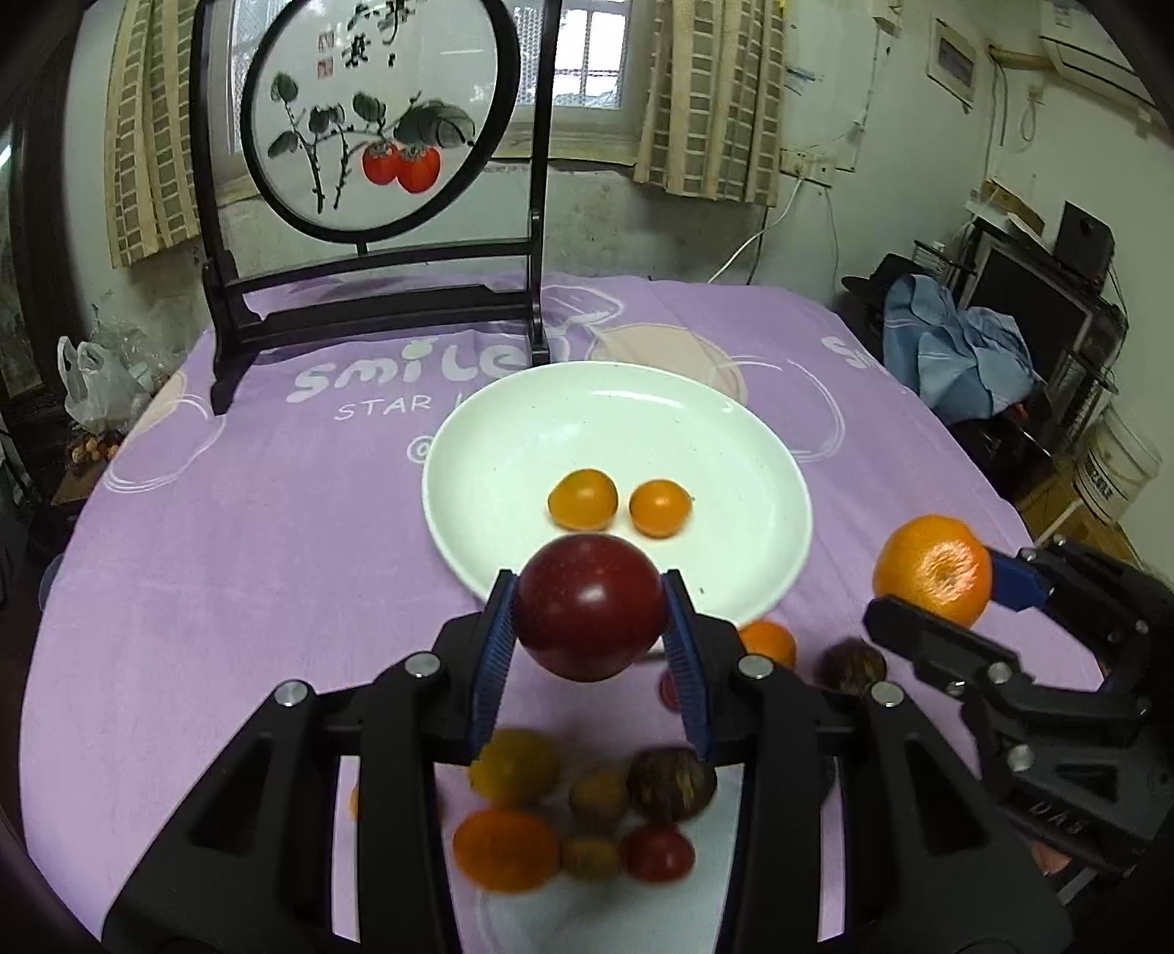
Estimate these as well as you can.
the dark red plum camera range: 9.4 cm
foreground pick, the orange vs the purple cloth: the orange
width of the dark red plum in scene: 3.7 cm
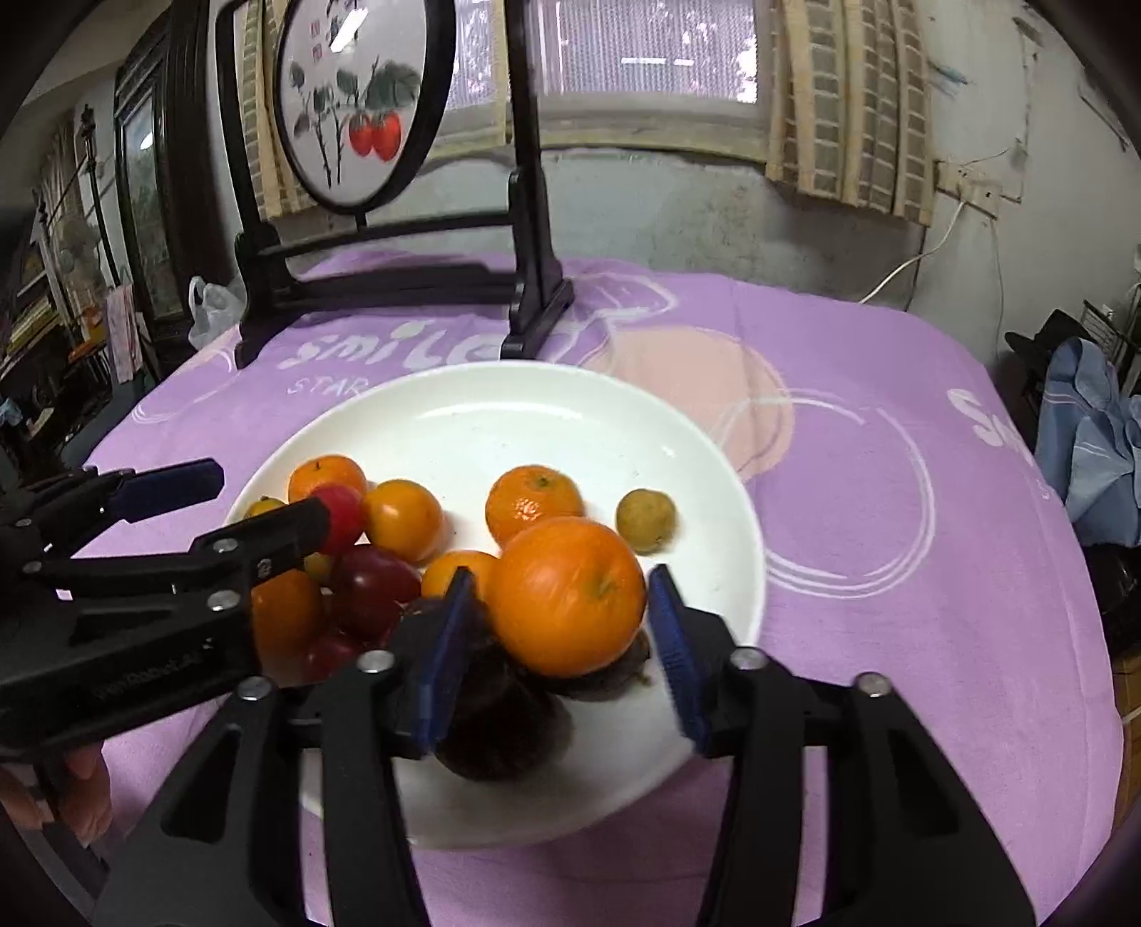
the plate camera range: 25.5 cm
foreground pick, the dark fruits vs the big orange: the big orange
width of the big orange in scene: 3.8 cm
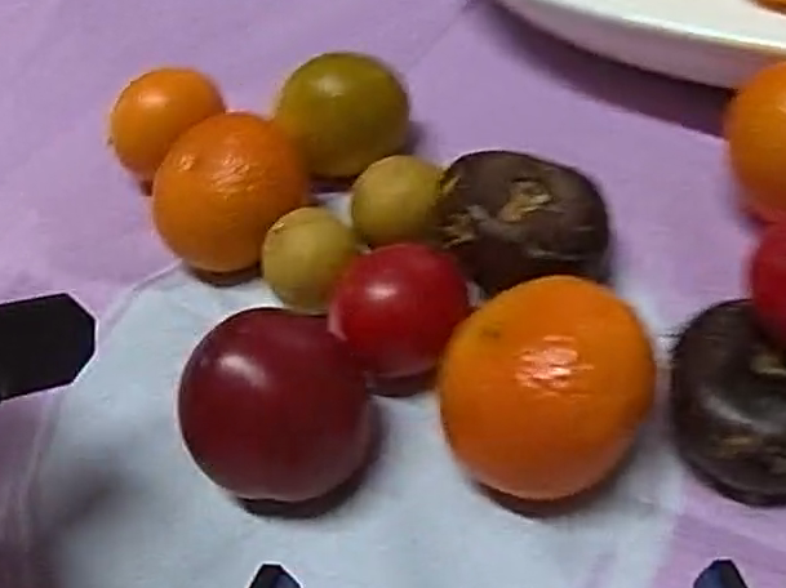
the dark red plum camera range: 14.1 cm
